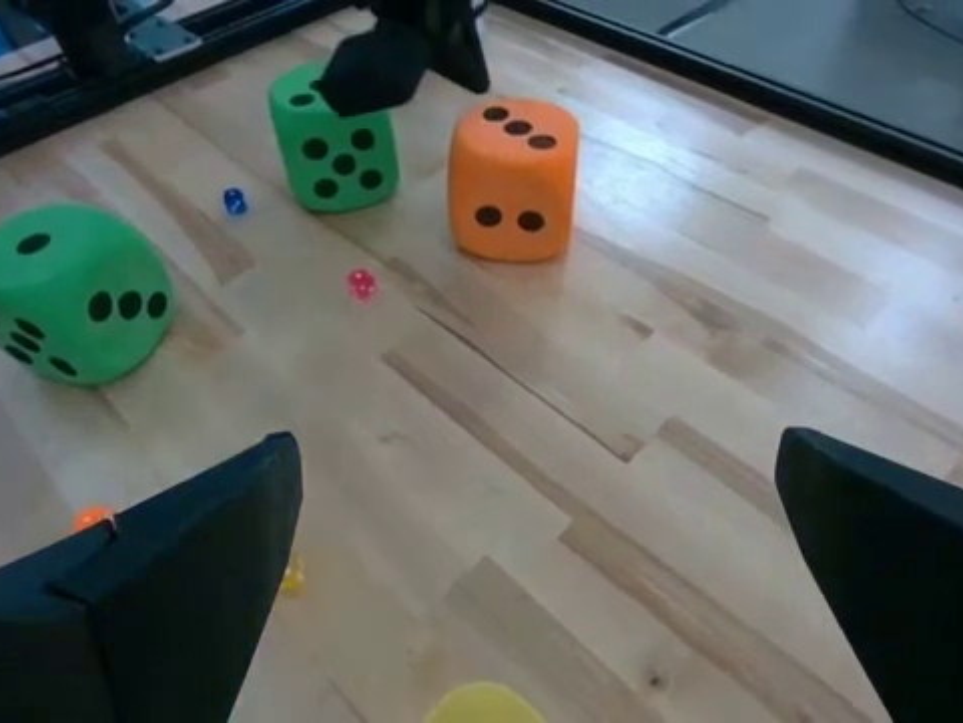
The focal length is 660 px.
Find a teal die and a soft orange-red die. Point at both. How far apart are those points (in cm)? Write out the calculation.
Teal die: at (336, 149), depth: about 45.0 cm
Soft orange-red die: at (514, 143), depth: about 40.3 cm
Gap in the image plane: about 12.2 cm
Depth gap = 45.0 - 40.3 = 4.7 cm
Total distance = sqrt(gap in the image plane^2 + depth gap^2) = sqrt(12.2^2 + 4.7^2) = 13.1 cm
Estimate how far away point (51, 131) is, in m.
0.573
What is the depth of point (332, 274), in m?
0.452
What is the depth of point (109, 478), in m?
0.356
